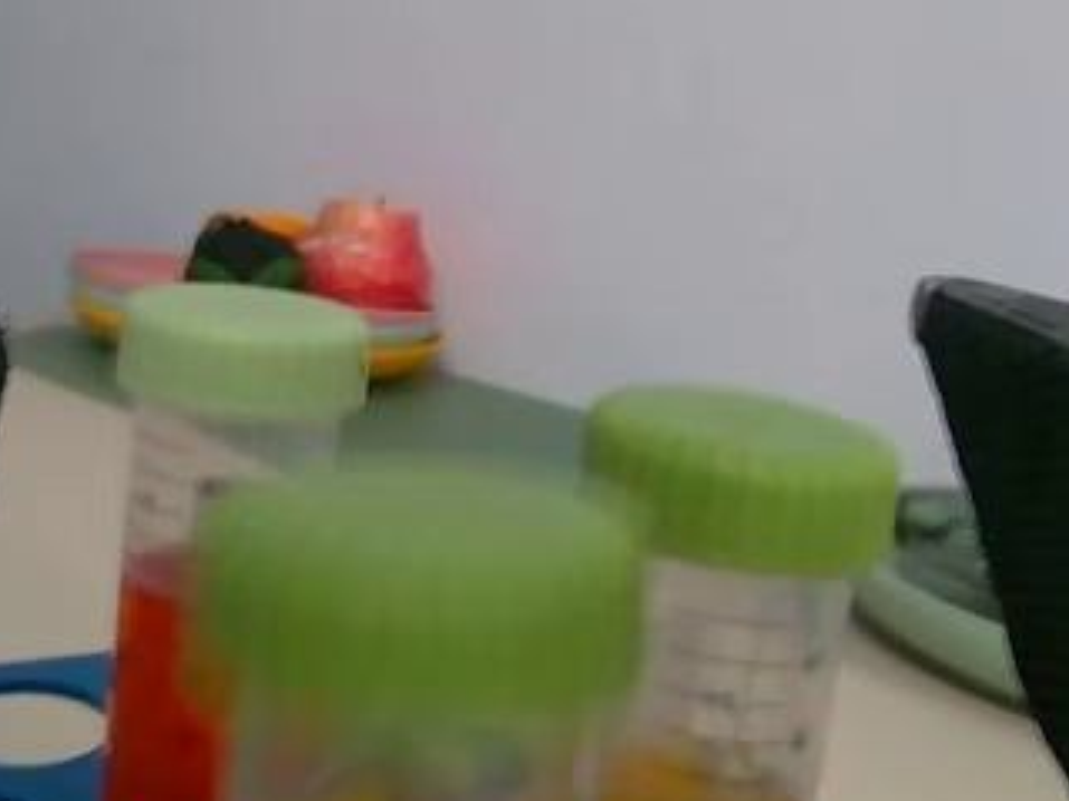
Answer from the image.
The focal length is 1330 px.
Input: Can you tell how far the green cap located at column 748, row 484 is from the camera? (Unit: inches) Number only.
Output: 5.1
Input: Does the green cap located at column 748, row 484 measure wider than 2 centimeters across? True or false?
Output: True.
